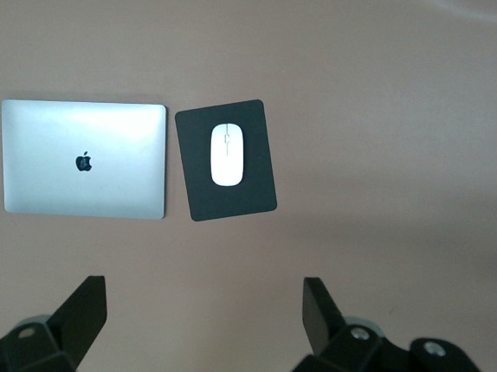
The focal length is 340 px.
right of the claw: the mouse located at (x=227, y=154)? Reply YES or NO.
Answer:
YES.
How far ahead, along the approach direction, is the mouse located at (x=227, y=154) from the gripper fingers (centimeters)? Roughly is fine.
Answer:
45 cm more.
